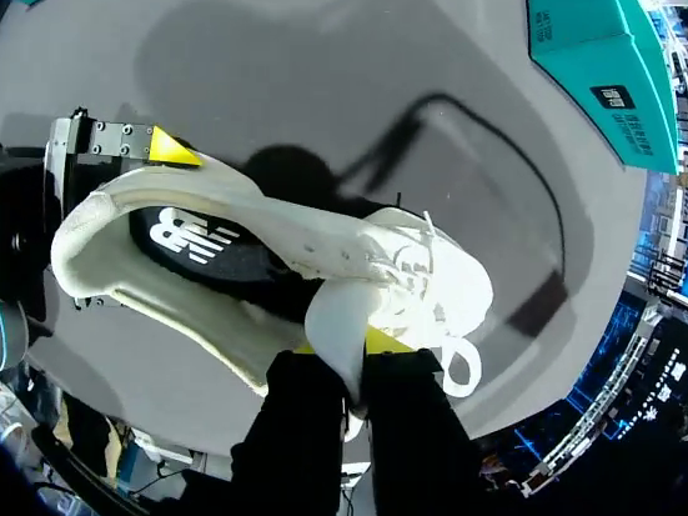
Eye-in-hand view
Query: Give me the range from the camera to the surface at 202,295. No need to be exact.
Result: Roughly 15 centimetres.
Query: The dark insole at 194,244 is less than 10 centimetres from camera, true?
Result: No.
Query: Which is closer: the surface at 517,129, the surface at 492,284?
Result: The surface at 517,129.
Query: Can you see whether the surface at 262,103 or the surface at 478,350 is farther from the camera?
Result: The surface at 478,350.
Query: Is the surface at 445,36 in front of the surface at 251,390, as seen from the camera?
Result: Yes.
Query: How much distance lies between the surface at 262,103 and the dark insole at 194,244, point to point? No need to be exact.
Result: Roughly 11 centimetres.
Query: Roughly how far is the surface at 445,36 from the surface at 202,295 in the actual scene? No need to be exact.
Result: Roughly 29 centimetres.
